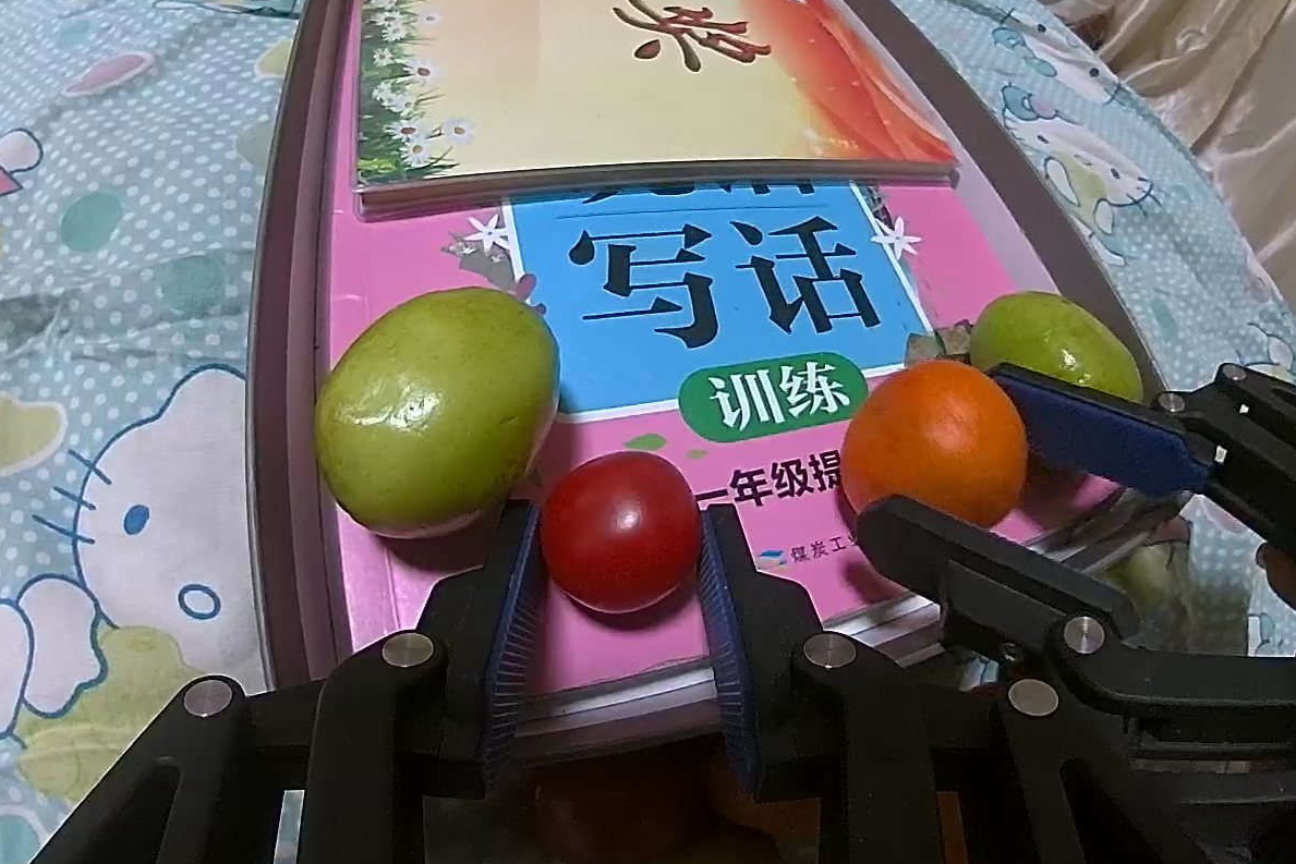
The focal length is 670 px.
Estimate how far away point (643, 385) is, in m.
0.154
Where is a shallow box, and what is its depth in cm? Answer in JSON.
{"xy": [291, 214], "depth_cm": 14.0}
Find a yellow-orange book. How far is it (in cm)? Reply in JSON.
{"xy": [640, 72], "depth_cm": 20.7}
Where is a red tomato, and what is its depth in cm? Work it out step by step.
Location: (621, 532)
Opposite edges: (601, 455), (640, 612)
Apparent span = sqrt((640 - 601)^2 + (612 - 455)^2) = 162 px
Physical span ≈ 2.8 cm
Depth = focal length * physical span / apparent span = 670 * 2.8 / 162 = 11.6 cm
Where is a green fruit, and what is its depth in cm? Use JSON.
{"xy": [436, 414], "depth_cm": 10.3}
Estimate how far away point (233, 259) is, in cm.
15.0
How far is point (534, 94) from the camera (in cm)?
19.1
